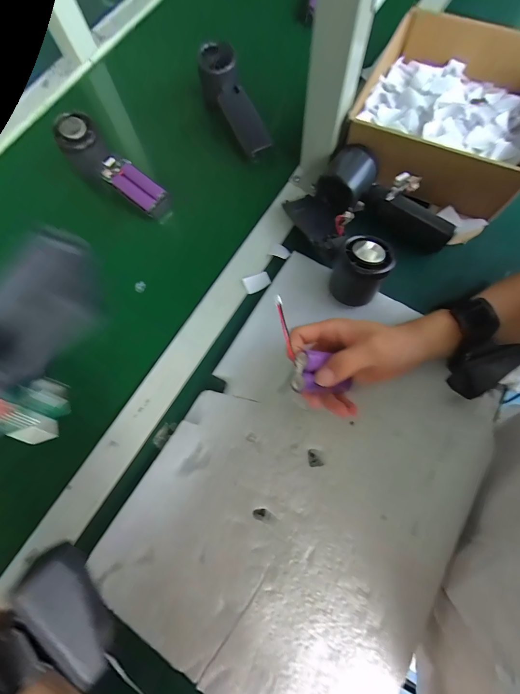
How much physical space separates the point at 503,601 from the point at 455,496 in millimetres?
100

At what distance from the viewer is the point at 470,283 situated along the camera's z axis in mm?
366

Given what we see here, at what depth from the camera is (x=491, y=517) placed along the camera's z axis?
0.842ft

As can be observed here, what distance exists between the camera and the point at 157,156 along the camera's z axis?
629 mm

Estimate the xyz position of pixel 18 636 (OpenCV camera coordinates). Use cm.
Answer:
(-12.7, 15.2, 15.7)

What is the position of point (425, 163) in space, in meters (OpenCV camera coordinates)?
(0.184, -0.203, 0.332)

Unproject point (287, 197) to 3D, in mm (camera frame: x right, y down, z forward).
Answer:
(37, -197, 395)

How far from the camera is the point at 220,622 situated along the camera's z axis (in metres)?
0.264

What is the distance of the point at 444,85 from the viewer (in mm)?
362

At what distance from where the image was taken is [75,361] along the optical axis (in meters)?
0.588

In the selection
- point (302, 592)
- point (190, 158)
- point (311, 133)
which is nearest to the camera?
point (302, 592)

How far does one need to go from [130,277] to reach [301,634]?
59.0 centimetres

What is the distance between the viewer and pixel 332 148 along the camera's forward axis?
36.1 cm

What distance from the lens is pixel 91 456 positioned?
31.6 centimetres

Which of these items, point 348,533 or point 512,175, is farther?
point 512,175

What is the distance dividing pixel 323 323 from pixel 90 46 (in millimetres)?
596

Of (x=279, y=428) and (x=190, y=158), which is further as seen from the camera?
(x=190, y=158)

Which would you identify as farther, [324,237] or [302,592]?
[324,237]

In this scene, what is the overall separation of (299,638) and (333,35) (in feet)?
1.758

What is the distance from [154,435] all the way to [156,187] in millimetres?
310

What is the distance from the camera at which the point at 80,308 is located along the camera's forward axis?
1.917 ft

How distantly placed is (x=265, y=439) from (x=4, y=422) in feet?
0.709

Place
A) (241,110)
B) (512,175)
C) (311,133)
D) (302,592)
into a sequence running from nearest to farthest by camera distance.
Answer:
(302,592)
(512,175)
(311,133)
(241,110)
